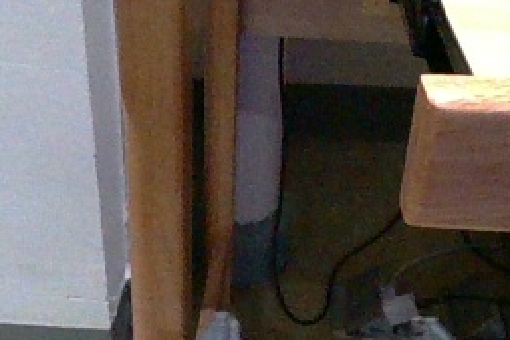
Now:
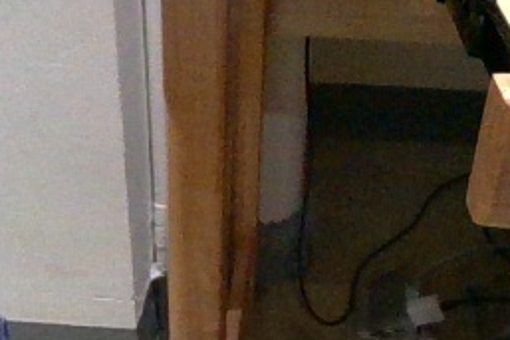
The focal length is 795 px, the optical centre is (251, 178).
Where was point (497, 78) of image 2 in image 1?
[423, 79]
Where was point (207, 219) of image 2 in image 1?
[167, 220]
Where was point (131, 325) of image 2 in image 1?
[106, 325]
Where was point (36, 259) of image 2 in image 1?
[9, 260]
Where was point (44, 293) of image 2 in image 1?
[17, 294]
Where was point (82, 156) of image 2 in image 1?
[53, 156]
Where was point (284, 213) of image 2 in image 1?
[261, 213]
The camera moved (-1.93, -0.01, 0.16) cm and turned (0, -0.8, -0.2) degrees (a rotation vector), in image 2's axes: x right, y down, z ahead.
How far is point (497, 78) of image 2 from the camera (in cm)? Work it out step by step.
Match in image 1: (423, 79)
Lens distortion: small
With the camera's turn undone = (423, 79) rotated by (0, 0.8, 0.2) degrees = (435, 79)
Shift in x = 435 - 497 = -62 px
Pixels from centre = 435 - 251 = 184 px
Depth = (focal length * move right - pixels from centre * move ahead) / shift = (795 * (-1.93) - 184 * 0.16) / (-62) = (-1534.35 - 29.44) / (-62) = -1563.79 / (-62) = 25.2 cm
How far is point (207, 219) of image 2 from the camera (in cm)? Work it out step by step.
Match in image 1: (167, 220)
Lens distortion: small
With the camera's turn undone = (167, 220) rotated by (0, 0.8, 0.2) degrees = (178, 220)
Shift in x = 178 - 207 = -29 px
Pixels from centre = 178 - 251 = -73 px
Depth = (focal length * move right - pixels from centre * move ahead) / shift = (795 * (-1.93) - (-73) * 0.16) / (-29) = (-1534.35 - (-11.68)) / (-29) = -1522.67 / (-29) = 52.5 cm
